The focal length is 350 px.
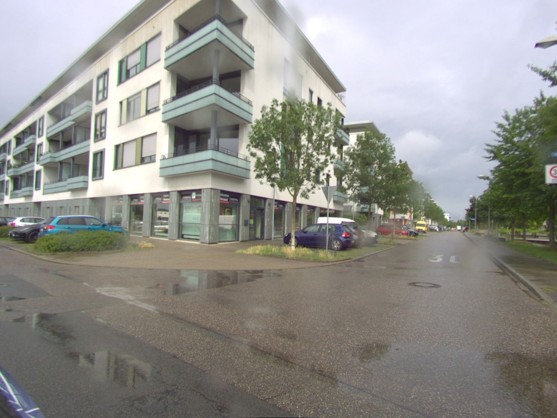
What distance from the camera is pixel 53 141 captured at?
4567 cm

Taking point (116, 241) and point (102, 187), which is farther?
point (102, 187)

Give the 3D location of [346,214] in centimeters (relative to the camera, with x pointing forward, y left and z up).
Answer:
(4865, -951, -67)

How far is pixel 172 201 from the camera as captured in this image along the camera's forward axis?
22.4m

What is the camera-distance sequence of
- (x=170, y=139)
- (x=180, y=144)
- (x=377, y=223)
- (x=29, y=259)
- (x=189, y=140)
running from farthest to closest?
(x=377, y=223) > (x=180, y=144) > (x=189, y=140) > (x=170, y=139) > (x=29, y=259)

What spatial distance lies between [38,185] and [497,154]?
52.5 metres

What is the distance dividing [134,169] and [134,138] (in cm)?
243

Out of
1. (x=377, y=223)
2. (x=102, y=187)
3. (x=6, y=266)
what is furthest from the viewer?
(x=377, y=223)

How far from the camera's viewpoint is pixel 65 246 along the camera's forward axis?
14547mm

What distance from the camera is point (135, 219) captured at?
27463 mm

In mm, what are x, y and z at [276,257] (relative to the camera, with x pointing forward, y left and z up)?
(14734, 74, -2002)

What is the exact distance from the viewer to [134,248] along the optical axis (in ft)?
55.8

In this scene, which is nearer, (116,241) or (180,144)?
(116,241)

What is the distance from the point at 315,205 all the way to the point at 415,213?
29.1 metres

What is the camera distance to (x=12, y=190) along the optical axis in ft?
197

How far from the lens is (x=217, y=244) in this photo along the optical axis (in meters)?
20.3

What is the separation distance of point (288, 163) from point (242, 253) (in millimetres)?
4649

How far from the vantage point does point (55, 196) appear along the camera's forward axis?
1605 inches

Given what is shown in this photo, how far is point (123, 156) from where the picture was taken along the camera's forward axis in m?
28.3

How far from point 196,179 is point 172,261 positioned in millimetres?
8082

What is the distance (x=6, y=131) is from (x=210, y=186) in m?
71.0

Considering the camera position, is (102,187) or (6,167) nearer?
(102,187)

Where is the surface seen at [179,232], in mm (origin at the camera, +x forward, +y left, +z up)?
(22117, 6293, -1443)
